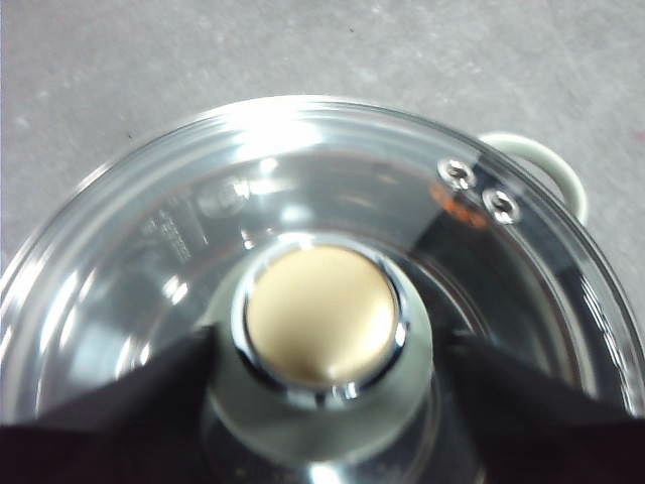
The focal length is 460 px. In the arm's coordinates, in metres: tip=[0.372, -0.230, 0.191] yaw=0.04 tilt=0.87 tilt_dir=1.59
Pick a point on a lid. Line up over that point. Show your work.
Lid: pixel (476, 251)
Spot straight below the gripper: (329, 334)
Offset right in the picture ≈ 0.071 m
Offset up in the picture ≈ 0.061 m
Picture right, in the arm's axes = (cos(yaw), sin(yaw)) = (cos(0.04), sin(0.04)) = (0.999, 0.040)
Picture up, in the arm's axes = (-sin(yaw), cos(yaw)) = (-0.040, 0.999)
Move = offset right × picture right + offset up × picture up = 0.071 × (0.999, 0.040) + 0.061 × (-0.040, 0.999) = (0.068, 0.064) m
New position = tip + move = (0.372, -0.230) + (0.068, 0.064) = (0.440, -0.166) m
Length of the move = √(0.068² + 0.064²) = 0.093 m
Lined up before the move (within 0.02 m)? 0.093 ≥ 0.02, so no
